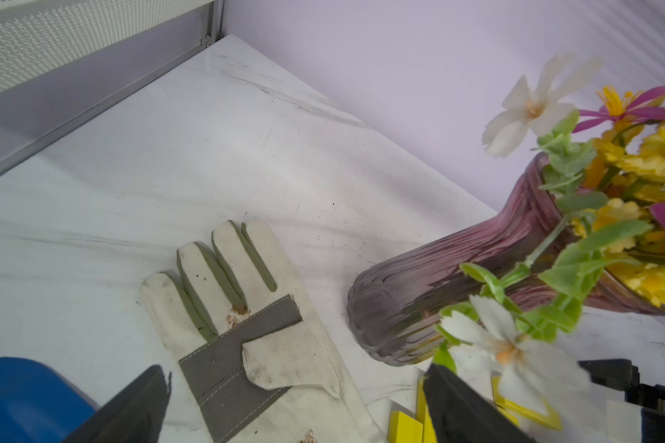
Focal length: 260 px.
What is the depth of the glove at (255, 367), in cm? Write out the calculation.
Actual size ≈ 13.5 cm
Endpoints: (196, 399), (325, 330)
Apparent size = sqrt((325 - 196)^2 + (399 - 330)^2) = 146 px
Depth = focal length * actual size / apparent size = 260 * 13.5 / 146 = 24.0 cm
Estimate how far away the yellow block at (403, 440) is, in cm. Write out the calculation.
Actual size ≈ 3.4 cm
Endpoints: (388, 439), (421, 442)
Apparent size = sqrt((421 - 388)^2 + (442 - 439)^2) = 33 px
Depth = focal length * actual size / apparent size = 260 * 3.4 / 33 = 26.8 cm
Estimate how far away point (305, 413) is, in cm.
24.6
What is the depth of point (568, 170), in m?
0.132
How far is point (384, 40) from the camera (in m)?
0.421
